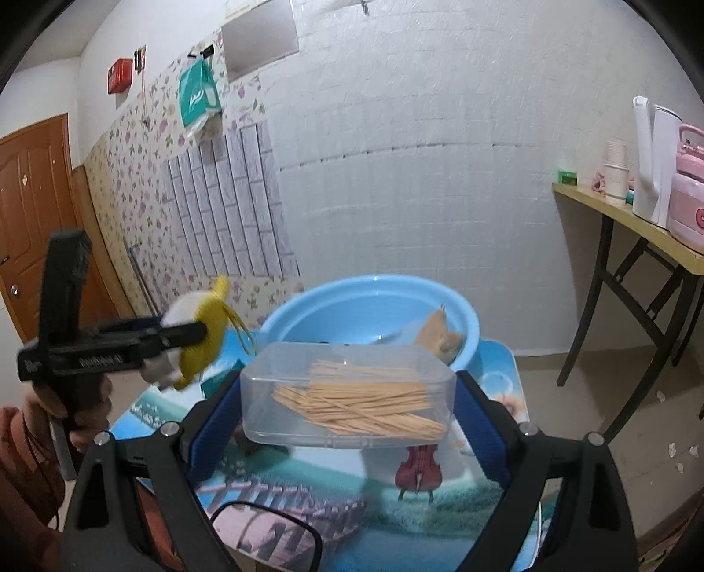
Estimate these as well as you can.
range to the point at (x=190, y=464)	0.058 m.
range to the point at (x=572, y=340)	0.795 m.
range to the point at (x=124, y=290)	1.534 m.
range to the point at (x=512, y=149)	0.585 m.
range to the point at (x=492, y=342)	0.368 m.
